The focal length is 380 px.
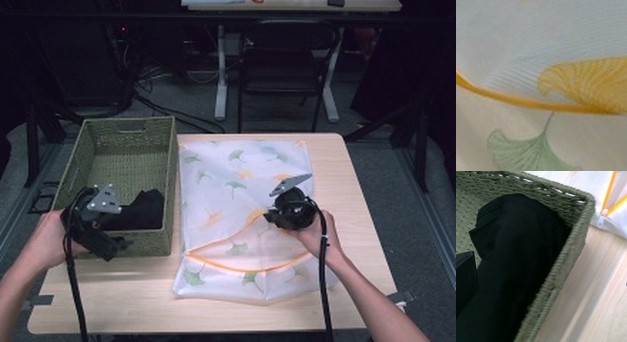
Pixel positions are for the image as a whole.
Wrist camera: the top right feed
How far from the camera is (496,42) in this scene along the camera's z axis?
223 millimetres

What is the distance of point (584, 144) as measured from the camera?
0.657 ft

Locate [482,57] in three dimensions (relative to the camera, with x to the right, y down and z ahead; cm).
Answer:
(-3.0, -1.4, 22.2)

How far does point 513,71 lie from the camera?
7.94 inches

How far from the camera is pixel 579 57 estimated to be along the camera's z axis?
0.186 m

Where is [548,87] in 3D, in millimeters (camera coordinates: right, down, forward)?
(4, 1, 186)

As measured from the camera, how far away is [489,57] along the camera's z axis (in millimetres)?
219

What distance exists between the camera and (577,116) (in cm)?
20.9

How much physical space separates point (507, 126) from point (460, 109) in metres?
0.030

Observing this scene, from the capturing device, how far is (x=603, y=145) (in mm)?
197

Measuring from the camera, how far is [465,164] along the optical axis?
211 mm

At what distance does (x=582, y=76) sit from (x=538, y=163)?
0.055 metres

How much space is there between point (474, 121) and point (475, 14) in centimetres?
6.4

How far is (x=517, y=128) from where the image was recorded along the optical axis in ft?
0.704

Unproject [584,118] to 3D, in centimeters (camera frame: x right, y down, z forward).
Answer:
(2.4, 1.8, 20.8)
